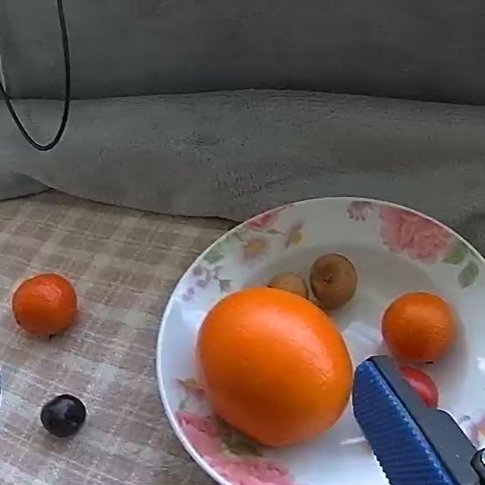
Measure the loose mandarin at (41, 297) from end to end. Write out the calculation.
Actual size: about 4.0 cm
Endpoints: (36, 274), (52, 338)
Size in the image = sqrt((52 - 36)^2 + (338 - 274)^2) = 66 px
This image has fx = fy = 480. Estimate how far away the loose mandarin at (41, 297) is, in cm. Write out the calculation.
Depth = focal length * actual size / size in the image = 480 * 4.0 / 66 = 29.1 cm
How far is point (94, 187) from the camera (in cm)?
35.4
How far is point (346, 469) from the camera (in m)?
0.180
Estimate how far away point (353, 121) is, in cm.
26.6
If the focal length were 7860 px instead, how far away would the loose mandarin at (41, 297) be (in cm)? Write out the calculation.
Depth = focal length * actual size / size in the image = 7860 * 4.0 / 66 = 476.4 cm
